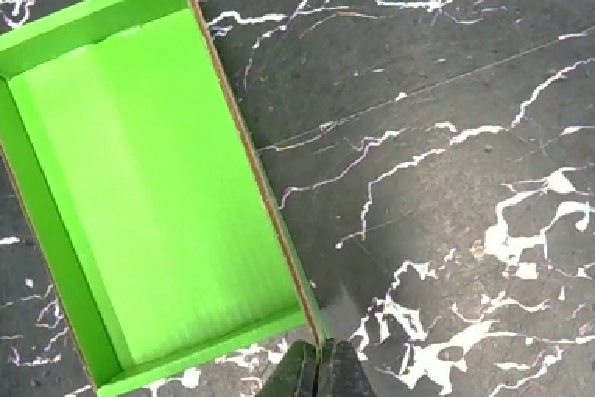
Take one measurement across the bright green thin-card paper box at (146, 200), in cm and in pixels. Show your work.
Physical span ≈ 13.5 cm
Edges: (69, 8), (210, 359)
Apparent span = √((210 - 69)² + (359 - 8)²) = 378 px
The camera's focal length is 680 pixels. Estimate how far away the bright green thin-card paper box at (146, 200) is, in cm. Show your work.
Distance from the camera = focal length × physical span / apparent span = 680 × 13.5 / 378 = 24.3 cm
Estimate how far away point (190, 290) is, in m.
0.254
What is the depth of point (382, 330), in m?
0.254
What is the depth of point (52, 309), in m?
0.263
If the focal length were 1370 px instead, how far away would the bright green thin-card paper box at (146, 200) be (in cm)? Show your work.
Distance from the camera = focal length × physical span / apparent span = 1370 × 13.5 / 378 = 48.9 cm
